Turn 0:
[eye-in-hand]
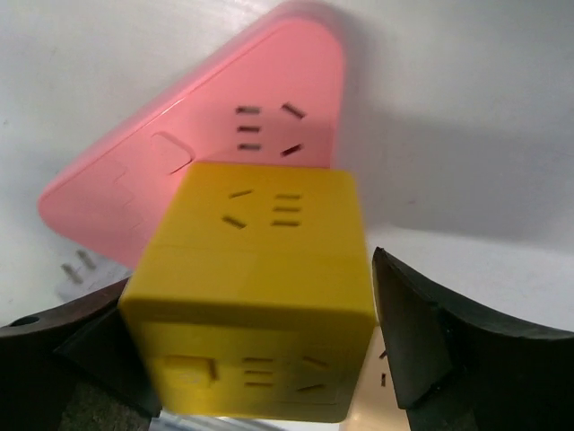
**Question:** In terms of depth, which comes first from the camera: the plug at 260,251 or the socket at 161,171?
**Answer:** The plug

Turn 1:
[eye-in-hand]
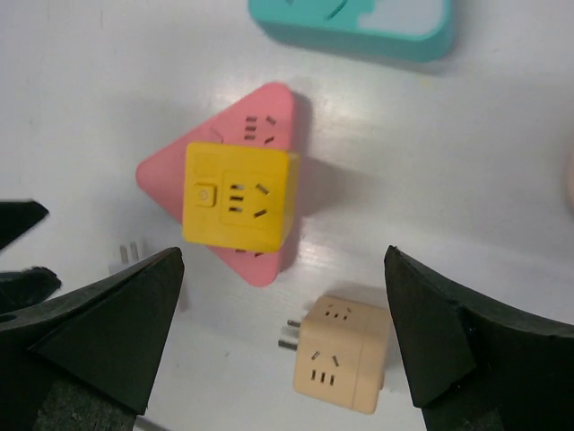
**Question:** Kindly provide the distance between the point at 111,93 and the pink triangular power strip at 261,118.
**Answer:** 17.2 cm

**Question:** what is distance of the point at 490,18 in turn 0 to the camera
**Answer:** 10.8 cm

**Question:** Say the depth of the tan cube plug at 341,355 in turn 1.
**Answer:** 22.9 cm

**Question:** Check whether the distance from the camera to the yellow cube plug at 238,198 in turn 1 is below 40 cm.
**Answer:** Yes

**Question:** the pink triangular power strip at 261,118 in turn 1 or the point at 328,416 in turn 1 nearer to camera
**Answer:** The pink triangular power strip at 261,118 in turn 1

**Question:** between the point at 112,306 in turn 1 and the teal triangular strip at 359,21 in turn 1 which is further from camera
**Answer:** The teal triangular strip at 359,21 in turn 1

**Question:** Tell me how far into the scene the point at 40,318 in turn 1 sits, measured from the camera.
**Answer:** 7.7 cm

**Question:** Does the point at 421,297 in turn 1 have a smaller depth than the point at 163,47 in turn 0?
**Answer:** Yes

